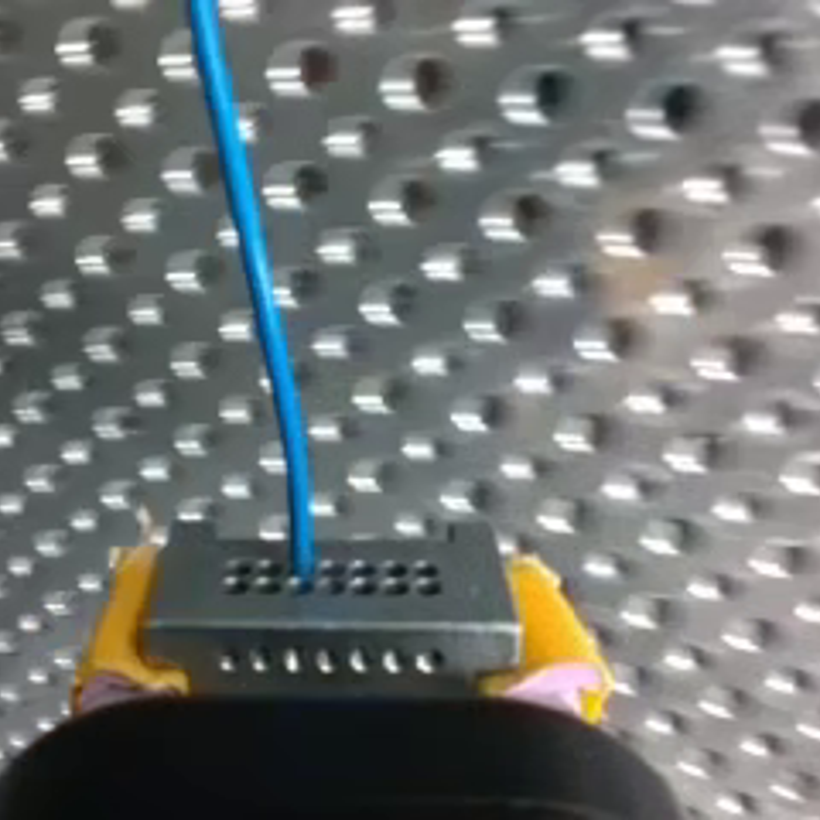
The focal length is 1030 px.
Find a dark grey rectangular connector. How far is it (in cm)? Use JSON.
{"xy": [401, 623], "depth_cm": 11.1}
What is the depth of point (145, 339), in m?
0.215
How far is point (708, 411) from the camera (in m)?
0.186
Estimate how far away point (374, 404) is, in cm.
20.7
